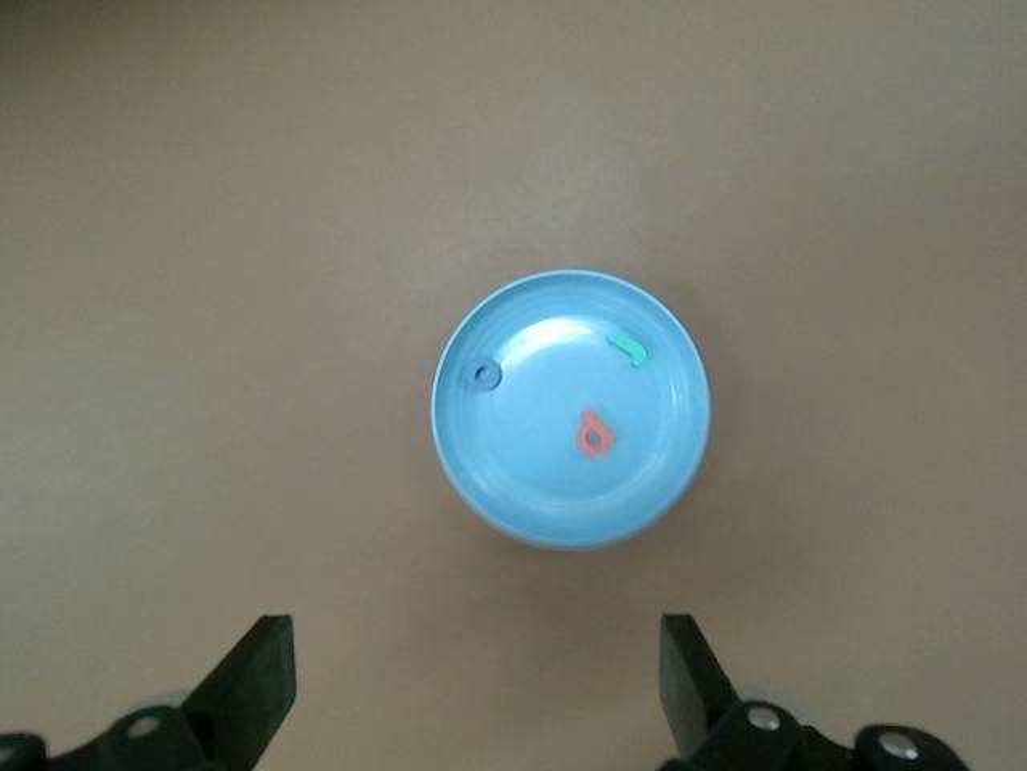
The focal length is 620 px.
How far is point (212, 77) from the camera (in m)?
0.468
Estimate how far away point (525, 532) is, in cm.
45.9
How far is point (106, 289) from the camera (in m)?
0.485
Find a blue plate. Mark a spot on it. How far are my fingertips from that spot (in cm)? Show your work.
Where the fingertips would meet: pixel (479, 627), depth ~ 16.4 cm
Blue plate: pixel (572, 392), depth ~ 46.3 cm
Ahead = object depth - fingertip depth = 46.3 - 16.4 = 29.9 cm
Right of the fingertips ~ 5.0 cm
Down from the fingertips ~ -6.2 cm
Total distance = sqrt(ahead**2 + right**2 + down**2) = sqrt(29.9**2 + 5.0**2 + (-6.2)**2) = 30.9 cm
